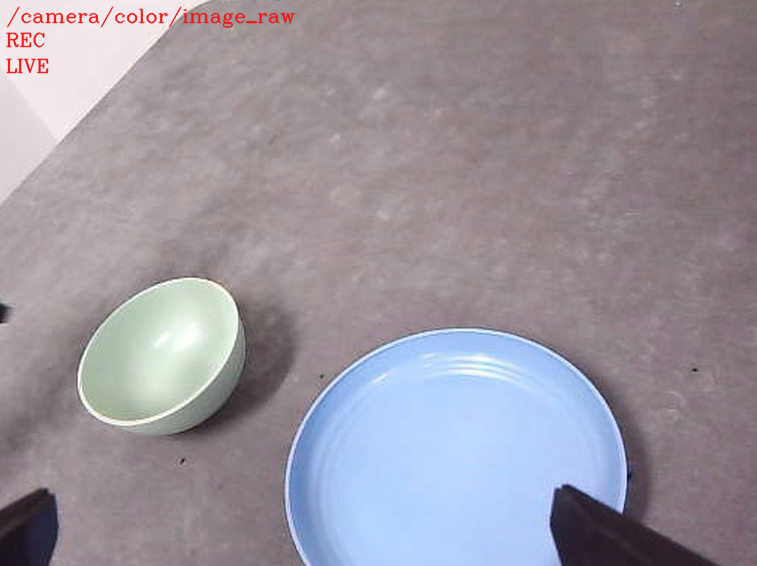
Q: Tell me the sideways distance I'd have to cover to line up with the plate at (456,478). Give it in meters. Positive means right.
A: 0.094
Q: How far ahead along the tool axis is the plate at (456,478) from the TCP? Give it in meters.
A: 0.254
